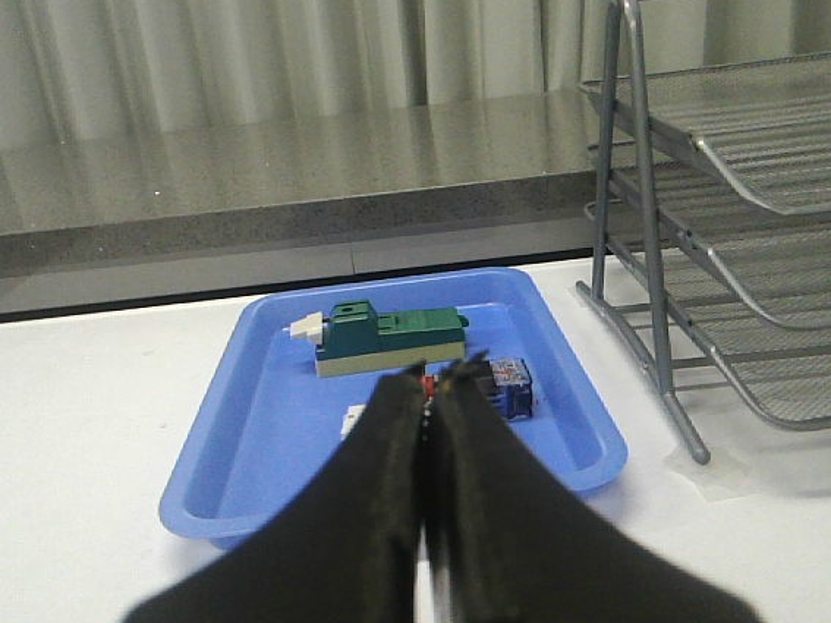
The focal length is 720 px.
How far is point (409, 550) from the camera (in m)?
0.080
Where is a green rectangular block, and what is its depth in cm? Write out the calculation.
Pixel: (393, 333)
Opposite edges: (322, 341), (466, 323)
Size in the image = √((466 − 322)² + (341 − 323)²) = 145 px
Actual size ≈ 11.5 cm
Distance = focal length × actual size / size in the image = 720 × 11.5 / 145 = 57.1 cm
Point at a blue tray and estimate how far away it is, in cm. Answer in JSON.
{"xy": [268, 433], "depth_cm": 50.7}
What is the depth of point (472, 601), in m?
0.062
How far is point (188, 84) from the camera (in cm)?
129.8
